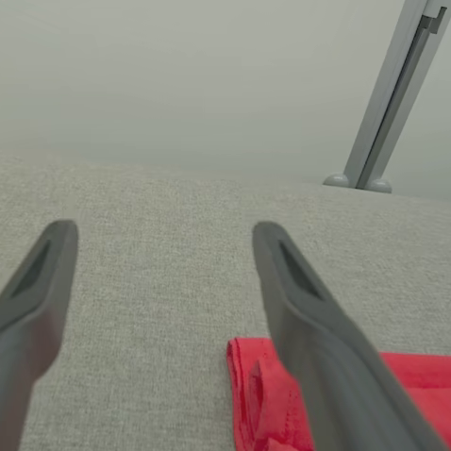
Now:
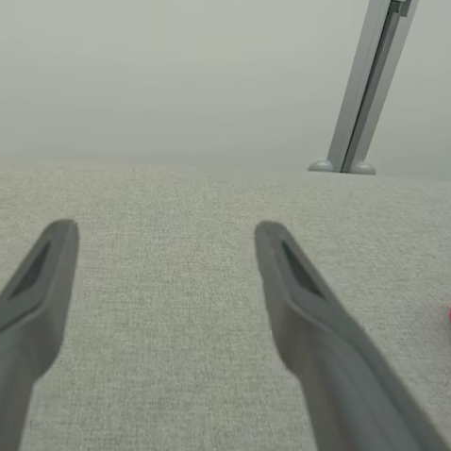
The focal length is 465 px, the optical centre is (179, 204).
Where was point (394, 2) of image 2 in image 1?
[425, 18]
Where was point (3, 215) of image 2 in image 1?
[17, 212]
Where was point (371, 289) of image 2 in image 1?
[399, 317]
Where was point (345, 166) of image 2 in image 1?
[361, 182]
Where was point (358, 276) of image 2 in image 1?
[385, 303]
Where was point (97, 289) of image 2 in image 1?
[113, 298]
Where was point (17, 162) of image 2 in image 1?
[32, 157]
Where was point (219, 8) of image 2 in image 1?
[245, 13]
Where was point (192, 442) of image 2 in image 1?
out of view
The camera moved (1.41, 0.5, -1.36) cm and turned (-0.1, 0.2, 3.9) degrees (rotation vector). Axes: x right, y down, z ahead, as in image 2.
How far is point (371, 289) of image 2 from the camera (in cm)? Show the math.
Same point in image 1: (399, 317)
Lens distortion: small
With the camera's turn undone = (399, 317) rotated by (0.1, -0.2, -3.9) degrees = (404, 301)
Parallax in x = 404 - 371 = 33 px
Pixels from centre = 404 - 179 = 225 px
Depth = (focal length × move right - pixels from centre × move ahead) / parallax = (465 × 1.41 - 225 × (-1.36)) / 33 = (655.65 - (-306)) / 33 = 961.65 / 33 = 29.1 cm
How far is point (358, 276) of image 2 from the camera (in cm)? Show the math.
Same point in image 1: (385, 303)
Lens distortion: small
With the camera's turn undone = (385, 303) rotated by (0.1, -0.2, -3.9) degrees = (389, 288)
Parallax in x = 389 - 358 = 31 px
Pixels from centre = 389 - 179 = 210 px
Depth = (focal length × move right - pixels from centre × move ahead) / parallax = (465 × 1.41 - 210 × (-1.36)) / 31 = (655.65 - (-285.6)) / 31 = 941.25 / 31 = 30.4 cm
